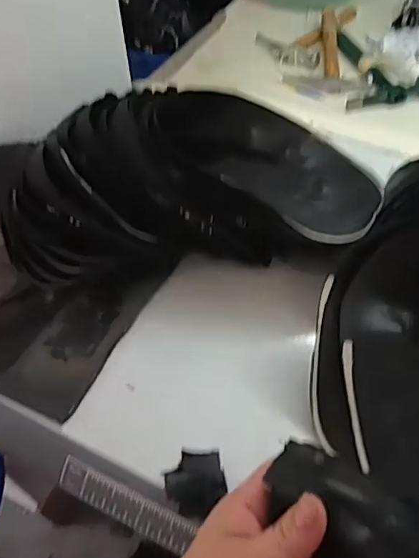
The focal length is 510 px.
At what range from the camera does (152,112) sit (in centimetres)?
46.9

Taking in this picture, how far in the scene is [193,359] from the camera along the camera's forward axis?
458mm

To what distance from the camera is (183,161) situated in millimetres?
443

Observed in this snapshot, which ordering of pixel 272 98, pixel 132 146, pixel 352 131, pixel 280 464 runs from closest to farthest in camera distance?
pixel 280 464 → pixel 132 146 → pixel 352 131 → pixel 272 98

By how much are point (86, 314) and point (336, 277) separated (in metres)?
0.231

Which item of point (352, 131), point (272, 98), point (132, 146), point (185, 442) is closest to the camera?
point (185, 442)

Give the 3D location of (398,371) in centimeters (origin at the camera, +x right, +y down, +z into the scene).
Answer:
(14.8, 7.3, 40.1)

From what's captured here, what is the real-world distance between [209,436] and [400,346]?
6.61 inches

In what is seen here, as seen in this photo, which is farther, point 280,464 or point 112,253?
point 112,253

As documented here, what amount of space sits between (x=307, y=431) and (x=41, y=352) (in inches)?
9.42

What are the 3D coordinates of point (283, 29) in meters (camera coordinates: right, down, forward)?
(0.136, -0.457, 0.904)

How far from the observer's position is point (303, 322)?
46.5 centimetres

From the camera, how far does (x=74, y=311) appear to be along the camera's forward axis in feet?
1.578

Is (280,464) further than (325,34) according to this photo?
No

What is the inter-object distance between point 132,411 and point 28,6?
62.7 centimetres

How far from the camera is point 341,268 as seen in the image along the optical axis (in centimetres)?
41.2

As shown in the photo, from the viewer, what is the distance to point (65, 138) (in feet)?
1.592

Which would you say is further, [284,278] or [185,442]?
[284,278]

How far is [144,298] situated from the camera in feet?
1.608

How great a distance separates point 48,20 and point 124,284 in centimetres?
50.4

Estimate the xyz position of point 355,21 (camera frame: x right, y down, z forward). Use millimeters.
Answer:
(275, -488, 928)

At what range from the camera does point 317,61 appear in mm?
837

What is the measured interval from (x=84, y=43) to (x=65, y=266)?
49.0cm
